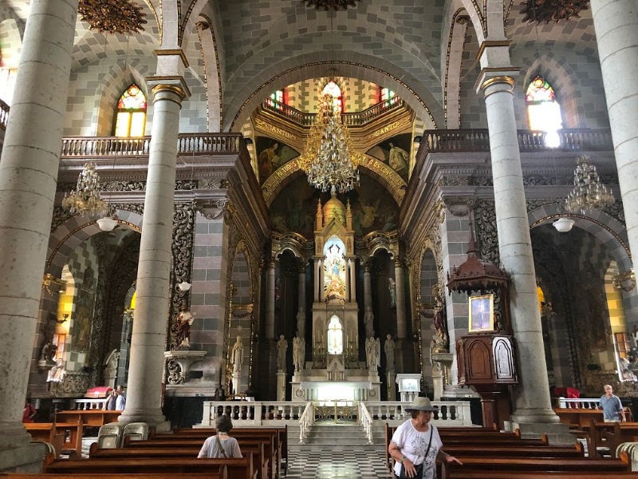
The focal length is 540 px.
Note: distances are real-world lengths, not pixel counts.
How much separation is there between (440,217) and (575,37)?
7.00 metres

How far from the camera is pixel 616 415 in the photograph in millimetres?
10766

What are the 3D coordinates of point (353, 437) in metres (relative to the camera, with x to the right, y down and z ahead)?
(0.75, 4.30, 11.65)

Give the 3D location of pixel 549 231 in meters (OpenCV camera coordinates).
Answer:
(8.38, -0.28, 19.56)

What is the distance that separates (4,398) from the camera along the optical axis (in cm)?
473

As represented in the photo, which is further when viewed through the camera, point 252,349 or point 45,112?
point 252,349

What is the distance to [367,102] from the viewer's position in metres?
24.5

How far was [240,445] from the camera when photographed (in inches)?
258

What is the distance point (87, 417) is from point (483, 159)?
11.9m

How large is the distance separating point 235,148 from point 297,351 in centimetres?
866

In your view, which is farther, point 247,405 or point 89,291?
point 89,291

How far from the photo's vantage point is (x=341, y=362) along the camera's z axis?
20484mm

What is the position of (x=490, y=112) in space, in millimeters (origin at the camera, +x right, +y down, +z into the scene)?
(3310, -2450, 10344)

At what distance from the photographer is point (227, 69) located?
53.6 feet

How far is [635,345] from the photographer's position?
14.2 m

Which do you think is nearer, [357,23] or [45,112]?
[45,112]

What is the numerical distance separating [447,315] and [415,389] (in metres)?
3.87

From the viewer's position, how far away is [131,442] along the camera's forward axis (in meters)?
6.62

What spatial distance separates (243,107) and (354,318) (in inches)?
383

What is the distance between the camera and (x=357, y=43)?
1659 cm

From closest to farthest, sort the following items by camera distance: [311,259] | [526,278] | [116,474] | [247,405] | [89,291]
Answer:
[116,474], [526,278], [247,405], [89,291], [311,259]

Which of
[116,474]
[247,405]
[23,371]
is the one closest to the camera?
[116,474]

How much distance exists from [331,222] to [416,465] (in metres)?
18.8
